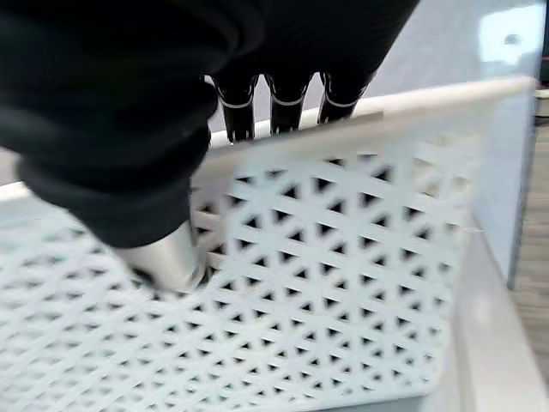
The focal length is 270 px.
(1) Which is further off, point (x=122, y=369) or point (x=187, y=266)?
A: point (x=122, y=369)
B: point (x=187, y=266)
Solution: A
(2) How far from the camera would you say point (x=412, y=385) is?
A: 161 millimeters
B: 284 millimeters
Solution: A
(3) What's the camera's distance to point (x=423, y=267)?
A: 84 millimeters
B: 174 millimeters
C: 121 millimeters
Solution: C
